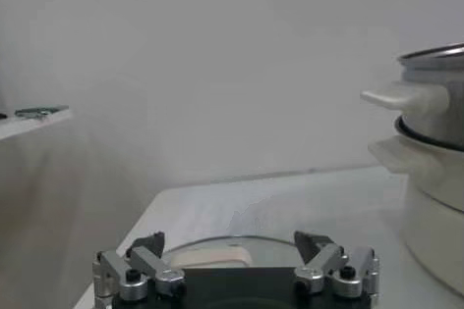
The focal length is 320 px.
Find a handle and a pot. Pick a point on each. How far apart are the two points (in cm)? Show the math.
Handle: pixel (421, 99), depth ≈ 26.4 cm
Pot: pixel (458, 95), depth ≈ 24.8 cm
Offset in the image plane ≈ 1.9 cm
Depth offset = 26.4 - 24.8 = 1.6 cm
Total distance = √(offset in the image plane² + depth offset²) = √(1.9² + 1.6²) = 2.5 cm
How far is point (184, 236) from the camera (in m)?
0.485
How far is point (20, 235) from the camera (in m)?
0.816
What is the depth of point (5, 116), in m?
0.671
